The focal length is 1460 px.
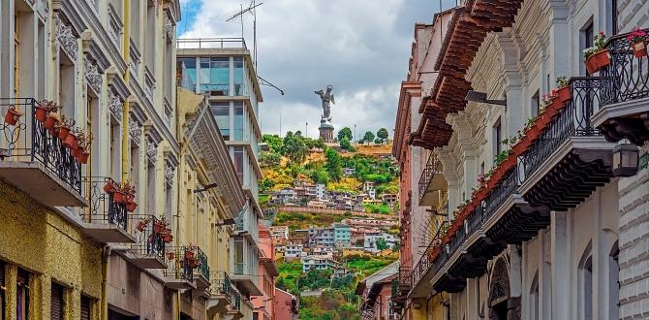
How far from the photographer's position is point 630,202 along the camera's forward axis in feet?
54.1

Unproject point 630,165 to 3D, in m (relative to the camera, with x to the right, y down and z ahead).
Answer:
(3.14, 0.05, 15.04)

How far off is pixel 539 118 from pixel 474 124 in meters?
15.0

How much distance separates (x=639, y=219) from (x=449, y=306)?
25270 mm

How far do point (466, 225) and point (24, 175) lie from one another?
51.4 ft

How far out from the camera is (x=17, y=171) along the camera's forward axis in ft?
55.6

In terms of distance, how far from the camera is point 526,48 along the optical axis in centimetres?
2614

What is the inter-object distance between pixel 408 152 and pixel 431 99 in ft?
80.3

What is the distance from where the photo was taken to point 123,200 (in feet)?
80.0

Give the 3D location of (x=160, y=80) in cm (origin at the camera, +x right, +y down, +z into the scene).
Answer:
(-373, -181, 3322)

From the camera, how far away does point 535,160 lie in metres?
21.6

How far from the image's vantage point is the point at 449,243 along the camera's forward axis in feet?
115

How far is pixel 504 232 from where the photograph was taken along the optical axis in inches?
1014

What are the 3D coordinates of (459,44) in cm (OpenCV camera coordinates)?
(280, -240, 3031)

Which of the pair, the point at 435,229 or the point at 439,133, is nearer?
the point at 439,133

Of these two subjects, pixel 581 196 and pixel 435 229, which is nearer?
pixel 581 196

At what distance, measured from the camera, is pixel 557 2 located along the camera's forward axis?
22234 mm

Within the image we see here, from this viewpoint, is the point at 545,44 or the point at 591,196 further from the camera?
the point at 545,44

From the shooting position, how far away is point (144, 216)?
3028cm

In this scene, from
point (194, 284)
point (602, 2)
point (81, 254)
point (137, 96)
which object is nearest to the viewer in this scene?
point (602, 2)

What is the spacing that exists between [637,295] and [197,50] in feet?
184

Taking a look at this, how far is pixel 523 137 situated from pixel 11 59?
8256 mm

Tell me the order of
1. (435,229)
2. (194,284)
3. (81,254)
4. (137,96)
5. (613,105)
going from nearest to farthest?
(613,105) < (81,254) < (137,96) < (194,284) < (435,229)
